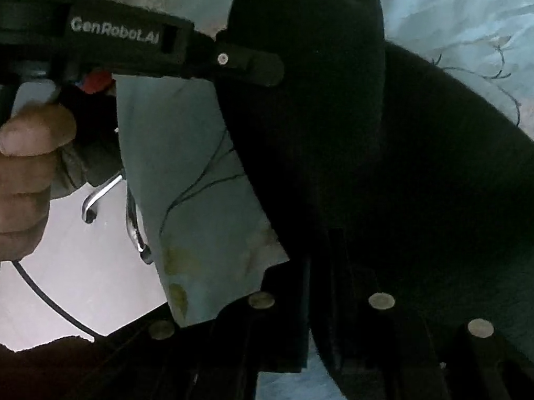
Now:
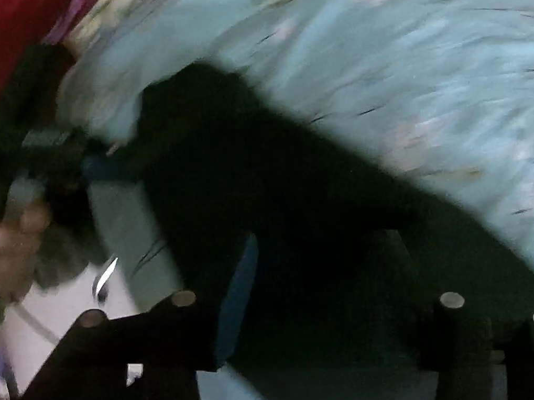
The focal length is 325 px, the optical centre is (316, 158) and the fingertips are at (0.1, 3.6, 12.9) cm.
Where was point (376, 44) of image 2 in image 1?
[494, 13]
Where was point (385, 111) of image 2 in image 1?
[514, 83]
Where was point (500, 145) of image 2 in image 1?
out of view
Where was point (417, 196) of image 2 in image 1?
out of view
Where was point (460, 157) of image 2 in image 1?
out of view
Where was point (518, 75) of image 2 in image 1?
out of view
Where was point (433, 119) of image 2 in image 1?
out of view
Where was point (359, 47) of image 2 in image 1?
[476, 10]
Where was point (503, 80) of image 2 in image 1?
out of view
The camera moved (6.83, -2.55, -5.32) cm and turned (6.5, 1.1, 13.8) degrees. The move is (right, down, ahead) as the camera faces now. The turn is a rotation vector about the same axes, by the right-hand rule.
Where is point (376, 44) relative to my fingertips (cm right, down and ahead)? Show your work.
In image 1: (494, 13)
Lens distortion: too large to triangulate
Depth by eye ~ 31.8 cm
Right of the camera ~ 6.2 cm
Down from the camera ~ -11.7 cm
From the fingertips = (right, down, depth) - fingertips = (6.2, -11.7, 31.8) - (0.1, 3.6, 12.9) = (6.1, -15.3, 18.9) cm
Is that point where the fingertips would close? no
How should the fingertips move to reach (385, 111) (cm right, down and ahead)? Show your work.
In image 1: (514, 83)
Lens distortion: too large to triangulate
Depth by eye ~ 25.6 cm
Right of the camera ~ 5.6 cm
Down from the camera ~ -3.8 cm
From the fingertips = (right, down, depth) - fingertips = (5.6, -3.8, 25.6) - (0.1, 3.6, 12.9) = (5.5, -7.4, 12.7) cm
Is that point where the fingertips would close? no
